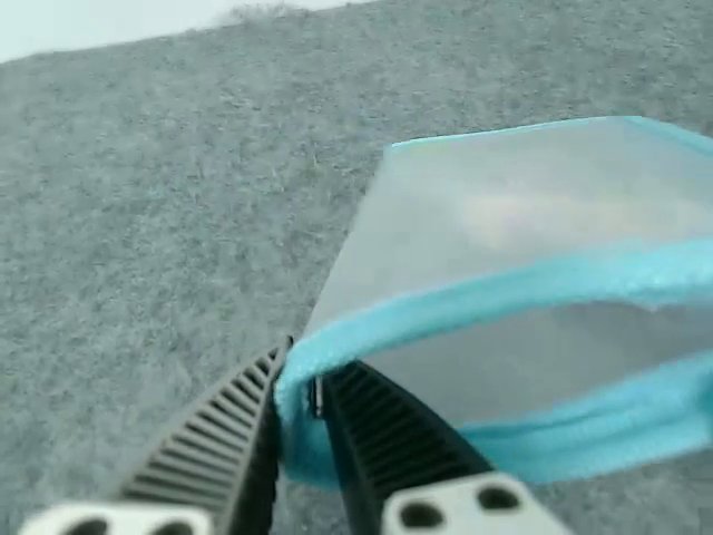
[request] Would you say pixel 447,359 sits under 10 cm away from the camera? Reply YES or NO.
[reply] NO.
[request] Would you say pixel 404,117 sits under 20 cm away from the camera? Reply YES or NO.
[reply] NO.
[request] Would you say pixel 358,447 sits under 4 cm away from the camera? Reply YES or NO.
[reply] NO.
